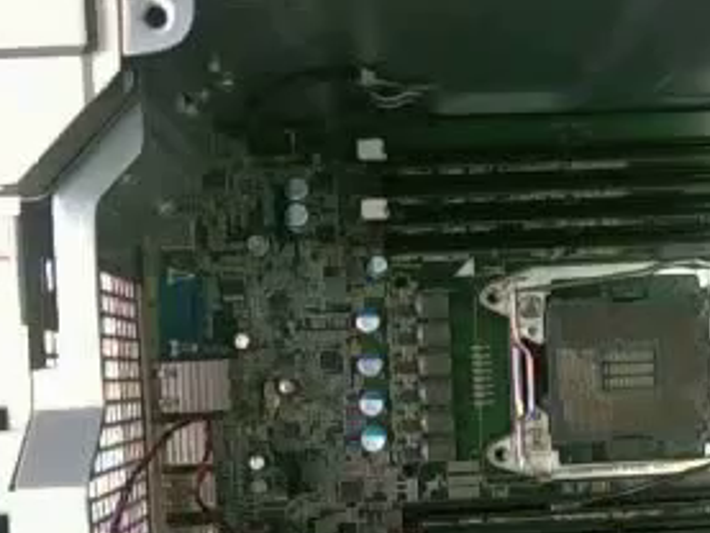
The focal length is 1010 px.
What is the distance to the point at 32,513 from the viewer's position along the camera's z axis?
0.678 feet

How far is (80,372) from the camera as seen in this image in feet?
0.737

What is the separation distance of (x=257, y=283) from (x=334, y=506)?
0.083m

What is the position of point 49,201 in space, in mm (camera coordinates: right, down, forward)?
(-66, -14, 230)

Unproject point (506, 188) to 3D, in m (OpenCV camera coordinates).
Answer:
(0.054, -0.027, 0.360)

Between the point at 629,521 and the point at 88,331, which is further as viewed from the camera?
the point at 629,521

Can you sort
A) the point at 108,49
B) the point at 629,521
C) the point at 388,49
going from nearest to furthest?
the point at 108,49 < the point at 388,49 < the point at 629,521

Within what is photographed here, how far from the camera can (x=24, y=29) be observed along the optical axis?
0.715 feet

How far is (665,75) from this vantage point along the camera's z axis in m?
0.324

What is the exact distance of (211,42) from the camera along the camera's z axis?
0.265 meters

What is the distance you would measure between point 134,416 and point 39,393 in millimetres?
86

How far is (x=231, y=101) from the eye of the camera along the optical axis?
322 millimetres

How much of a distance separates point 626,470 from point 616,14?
16.7 centimetres

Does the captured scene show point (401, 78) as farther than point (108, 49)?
Yes

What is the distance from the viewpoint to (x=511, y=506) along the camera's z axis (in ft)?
1.141

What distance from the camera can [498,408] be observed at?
0.353m

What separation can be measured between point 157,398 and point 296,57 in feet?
0.388

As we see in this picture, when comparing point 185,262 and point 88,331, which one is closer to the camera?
point 88,331

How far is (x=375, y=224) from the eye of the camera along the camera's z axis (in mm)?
351

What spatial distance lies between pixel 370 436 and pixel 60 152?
16.3cm

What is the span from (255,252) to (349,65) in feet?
0.281

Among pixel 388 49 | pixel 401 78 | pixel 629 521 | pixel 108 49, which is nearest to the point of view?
pixel 108 49

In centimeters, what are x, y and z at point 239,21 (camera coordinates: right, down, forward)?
(-2.6, -5.5, 24.4)
